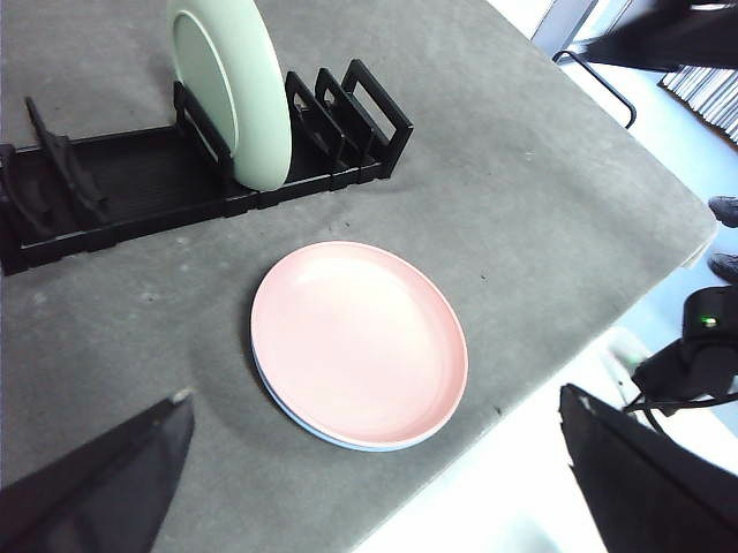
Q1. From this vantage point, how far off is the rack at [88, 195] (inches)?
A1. approx. 18.0 in

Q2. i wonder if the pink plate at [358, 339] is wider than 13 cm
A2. yes

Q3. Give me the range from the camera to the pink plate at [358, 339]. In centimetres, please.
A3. approx. 48.4 cm

